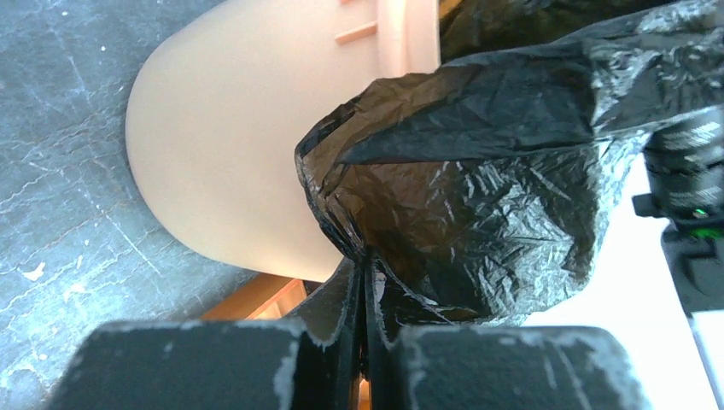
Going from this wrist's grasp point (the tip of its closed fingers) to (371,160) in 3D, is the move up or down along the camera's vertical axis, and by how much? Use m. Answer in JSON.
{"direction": "up", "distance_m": 0.032}

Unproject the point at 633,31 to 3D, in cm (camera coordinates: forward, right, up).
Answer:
(8.8, 6.4, 4.2)

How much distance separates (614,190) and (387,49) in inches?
3.19

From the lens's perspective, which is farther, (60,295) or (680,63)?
(60,295)

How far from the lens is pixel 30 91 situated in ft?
0.73

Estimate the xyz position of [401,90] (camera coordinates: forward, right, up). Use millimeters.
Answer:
(107, 10, 34)

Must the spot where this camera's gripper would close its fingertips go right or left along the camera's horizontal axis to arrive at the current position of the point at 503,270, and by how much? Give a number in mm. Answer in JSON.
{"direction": "right", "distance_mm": 42}

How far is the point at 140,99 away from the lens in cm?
23.7

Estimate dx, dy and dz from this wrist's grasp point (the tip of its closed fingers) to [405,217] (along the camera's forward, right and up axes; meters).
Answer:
(-0.041, 0.013, 0.015)

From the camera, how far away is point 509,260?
108 millimetres

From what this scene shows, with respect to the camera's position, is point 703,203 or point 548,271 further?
point 703,203

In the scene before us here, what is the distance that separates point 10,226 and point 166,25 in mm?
182

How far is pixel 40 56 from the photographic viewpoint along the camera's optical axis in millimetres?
226

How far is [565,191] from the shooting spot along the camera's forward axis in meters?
0.10

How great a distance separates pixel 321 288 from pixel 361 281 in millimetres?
12

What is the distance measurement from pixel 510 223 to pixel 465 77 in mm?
42

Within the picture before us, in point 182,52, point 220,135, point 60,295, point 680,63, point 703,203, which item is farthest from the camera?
point 703,203

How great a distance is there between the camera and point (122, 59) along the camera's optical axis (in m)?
0.27

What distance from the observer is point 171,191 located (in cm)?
23.6

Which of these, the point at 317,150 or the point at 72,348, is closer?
the point at 317,150

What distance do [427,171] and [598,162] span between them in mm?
44

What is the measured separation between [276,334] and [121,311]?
292 millimetres

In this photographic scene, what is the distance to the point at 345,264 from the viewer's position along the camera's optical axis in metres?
0.12

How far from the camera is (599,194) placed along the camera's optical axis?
99mm

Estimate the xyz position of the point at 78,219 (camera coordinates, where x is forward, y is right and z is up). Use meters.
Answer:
(0.241, -0.191, -0.009)

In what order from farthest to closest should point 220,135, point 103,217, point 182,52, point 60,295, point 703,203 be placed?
1. point 703,203
2. point 103,217
3. point 60,295
4. point 182,52
5. point 220,135

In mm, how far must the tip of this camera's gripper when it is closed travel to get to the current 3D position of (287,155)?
56
